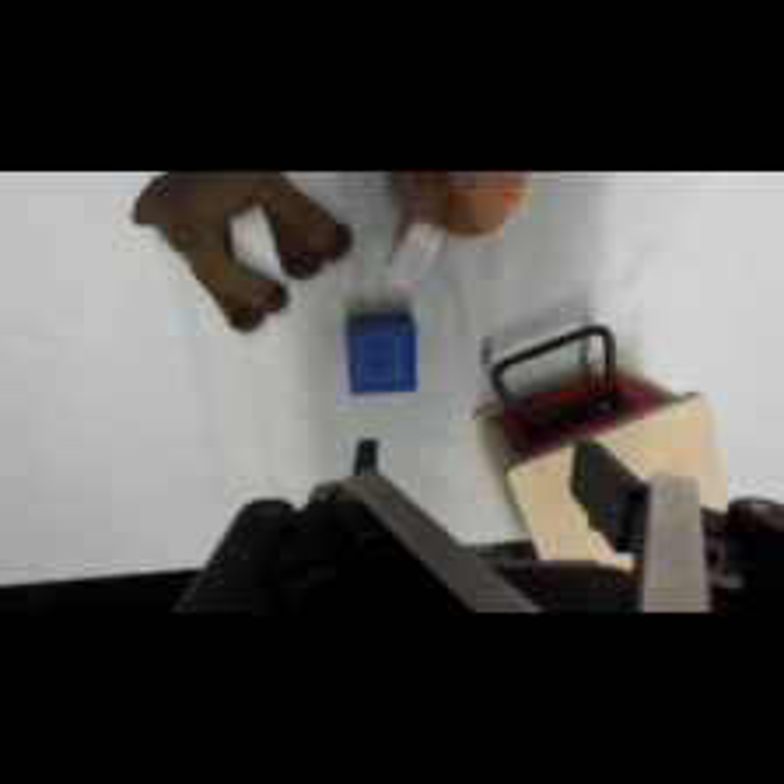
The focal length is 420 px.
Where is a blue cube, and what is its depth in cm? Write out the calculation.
Pixel: (383, 351)
Endpoints: (348, 353), (414, 353)
Span in the image = 414 - 348 = 66 px
Physical span ≈ 5.4 cm
Depth = focal length · physical span / span in the image = 420 · 5.4 / 66 = 34.4 cm
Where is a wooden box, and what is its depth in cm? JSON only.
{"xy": [677, 442], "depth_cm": 32.3}
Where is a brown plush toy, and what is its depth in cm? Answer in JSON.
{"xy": [211, 229], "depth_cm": 30.6}
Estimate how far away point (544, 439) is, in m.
0.35
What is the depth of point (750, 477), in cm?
47.4
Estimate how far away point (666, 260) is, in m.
0.38
